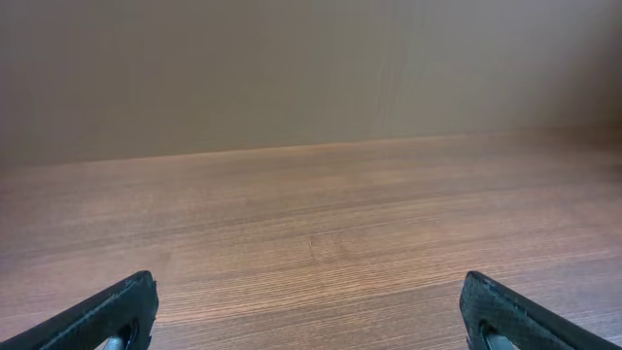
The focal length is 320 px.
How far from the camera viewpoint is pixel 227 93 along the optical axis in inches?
22.02

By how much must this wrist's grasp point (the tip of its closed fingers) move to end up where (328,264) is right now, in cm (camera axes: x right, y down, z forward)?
(2.0, 6.5, 25.4)

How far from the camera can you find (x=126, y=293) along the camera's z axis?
8.0 cm

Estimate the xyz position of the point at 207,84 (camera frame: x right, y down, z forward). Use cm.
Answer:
(-18.1, -15.9, 54.5)

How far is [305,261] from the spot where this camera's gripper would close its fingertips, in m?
0.265

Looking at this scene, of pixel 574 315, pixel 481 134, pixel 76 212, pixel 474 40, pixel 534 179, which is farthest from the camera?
pixel 481 134

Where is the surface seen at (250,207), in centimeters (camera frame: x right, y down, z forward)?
(-8.7, 4.4, 44.6)

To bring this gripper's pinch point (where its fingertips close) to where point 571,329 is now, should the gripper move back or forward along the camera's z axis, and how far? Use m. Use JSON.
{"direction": "back", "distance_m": 0.034}

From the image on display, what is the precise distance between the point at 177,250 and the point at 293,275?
5.62 inches

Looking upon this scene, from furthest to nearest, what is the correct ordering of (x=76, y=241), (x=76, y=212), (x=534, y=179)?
1. (x=534, y=179)
2. (x=76, y=212)
3. (x=76, y=241)

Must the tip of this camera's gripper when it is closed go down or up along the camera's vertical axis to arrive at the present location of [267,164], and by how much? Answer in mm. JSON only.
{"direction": "up", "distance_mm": 54}

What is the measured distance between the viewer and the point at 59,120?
0.528 metres

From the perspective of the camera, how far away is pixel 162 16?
0.480 meters

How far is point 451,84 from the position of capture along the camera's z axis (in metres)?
0.635

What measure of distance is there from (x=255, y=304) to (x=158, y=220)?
7.85 inches

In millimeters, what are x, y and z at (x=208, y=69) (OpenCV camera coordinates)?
(-175, -181, 533)

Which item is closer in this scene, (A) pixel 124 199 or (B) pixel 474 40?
(A) pixel 124 199

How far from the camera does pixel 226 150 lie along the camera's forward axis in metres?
0.612

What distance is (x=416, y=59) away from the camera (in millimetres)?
595

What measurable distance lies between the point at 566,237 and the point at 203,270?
1.439 feet

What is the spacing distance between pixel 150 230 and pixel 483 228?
0.427 meters

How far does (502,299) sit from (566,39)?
2.600ft

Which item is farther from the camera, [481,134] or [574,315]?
[481,134]

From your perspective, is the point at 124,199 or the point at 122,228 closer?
the point at 122,228

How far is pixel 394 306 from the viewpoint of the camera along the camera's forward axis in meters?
0.300

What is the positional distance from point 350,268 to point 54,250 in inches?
13.55

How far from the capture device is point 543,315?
66mm
